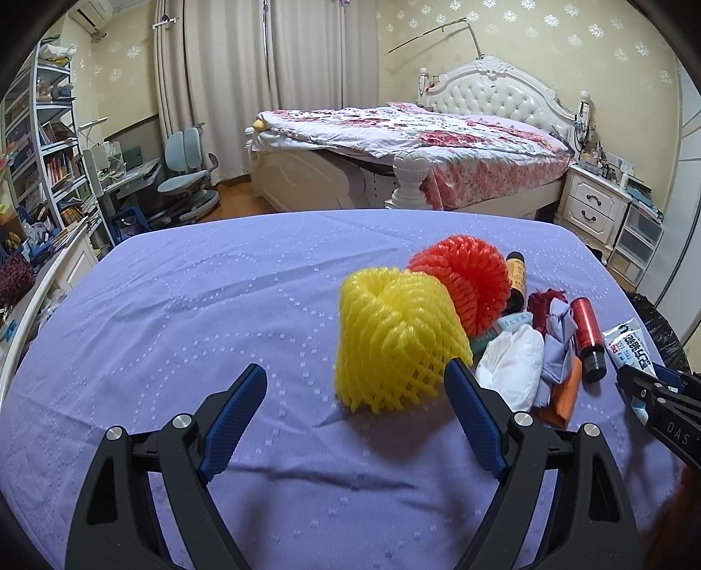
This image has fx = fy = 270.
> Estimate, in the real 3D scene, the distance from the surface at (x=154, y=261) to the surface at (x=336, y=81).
314.4 centimeters
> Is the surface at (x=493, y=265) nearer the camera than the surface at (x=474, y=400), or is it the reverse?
the surface at (x=474, y=400)
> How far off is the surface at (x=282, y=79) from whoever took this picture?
204.7 centimeters
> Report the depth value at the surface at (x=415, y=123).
116.7 centimeters
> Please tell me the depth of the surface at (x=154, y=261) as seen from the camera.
28.5 centimeters
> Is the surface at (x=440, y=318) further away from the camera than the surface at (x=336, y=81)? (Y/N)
N
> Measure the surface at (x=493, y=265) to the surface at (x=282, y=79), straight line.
302.4 centimeters
